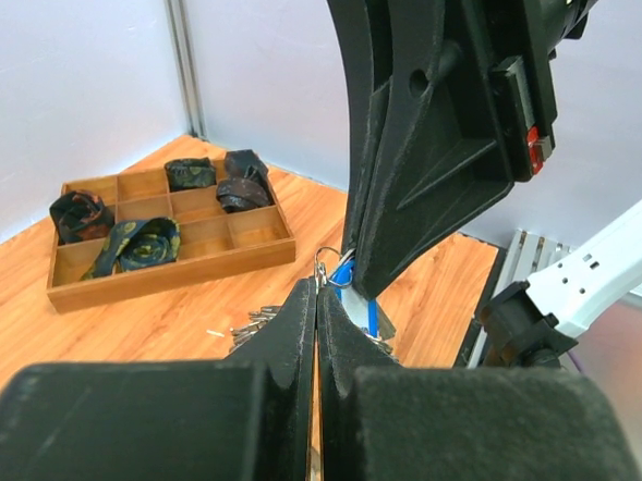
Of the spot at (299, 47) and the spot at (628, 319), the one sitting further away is the spot at (299, 47).
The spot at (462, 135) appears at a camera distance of 16.9cm.
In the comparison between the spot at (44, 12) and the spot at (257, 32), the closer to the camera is the spot at (44, 12).
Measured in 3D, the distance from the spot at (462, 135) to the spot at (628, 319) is 62.1cm.
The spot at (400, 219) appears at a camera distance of 16.1cm.
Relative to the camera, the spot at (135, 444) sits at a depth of 3.1cm.
